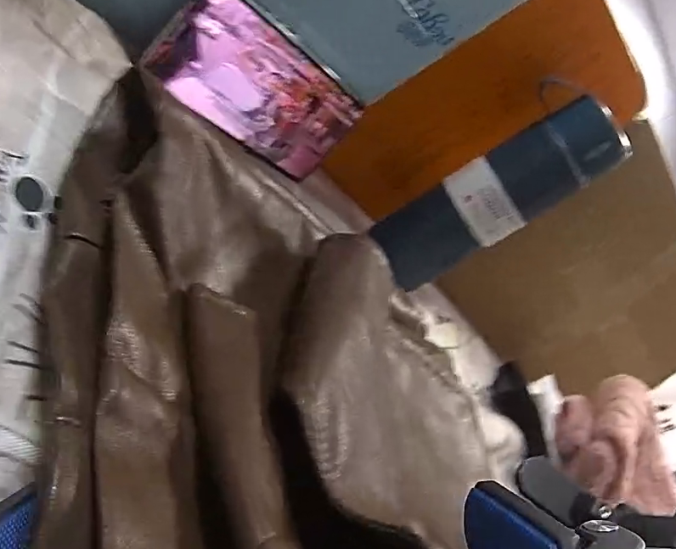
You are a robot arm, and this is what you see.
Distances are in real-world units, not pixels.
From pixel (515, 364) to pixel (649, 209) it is 236 mm.
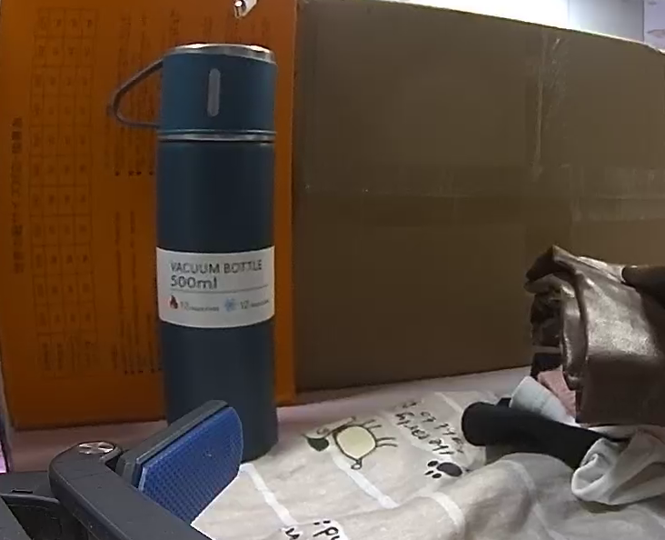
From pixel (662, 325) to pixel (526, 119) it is 265 mm.
